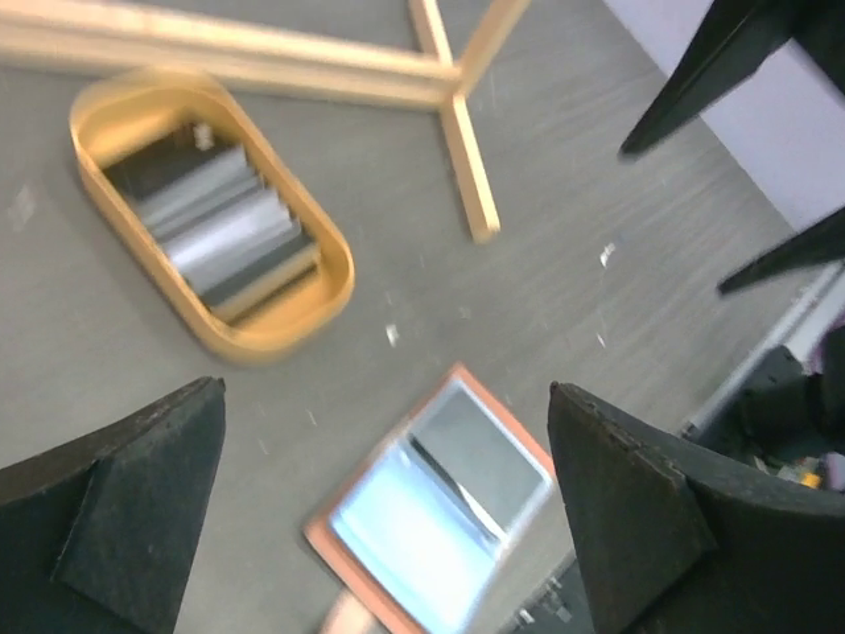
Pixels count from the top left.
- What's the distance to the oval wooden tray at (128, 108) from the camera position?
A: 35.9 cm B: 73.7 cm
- A
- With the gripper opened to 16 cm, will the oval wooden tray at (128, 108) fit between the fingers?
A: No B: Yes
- B
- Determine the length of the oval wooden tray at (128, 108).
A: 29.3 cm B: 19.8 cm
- B
